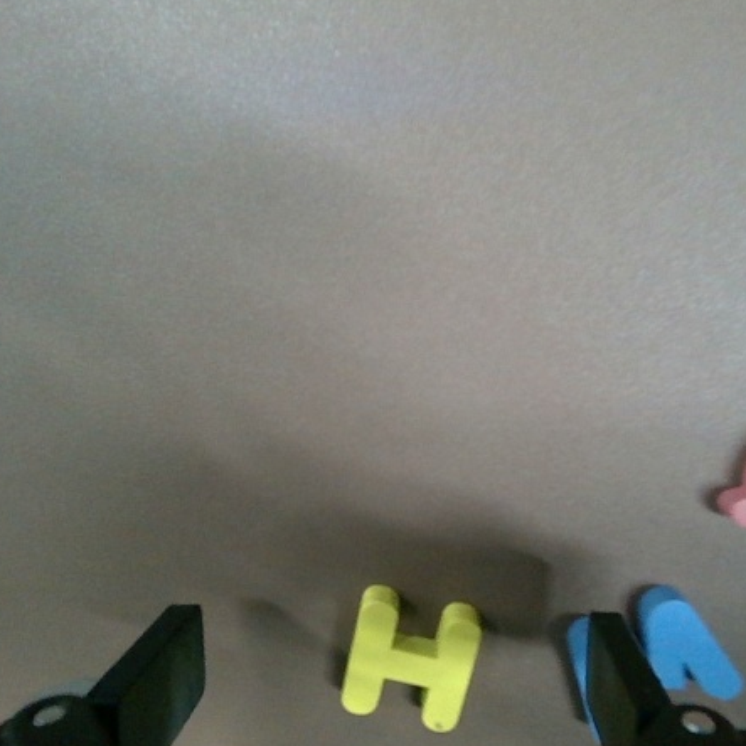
1. In which direction and by how much should the end effector translate sideways to align with the blue letter at (x=667, y=645)?
[1] left by 0.066 m
[2] right by 0.066 m
2
2. depth of the blue letter at (x=667, y=645)
[1] 0.157 m
[2] 0.304 m
[3] 0.081 m
1
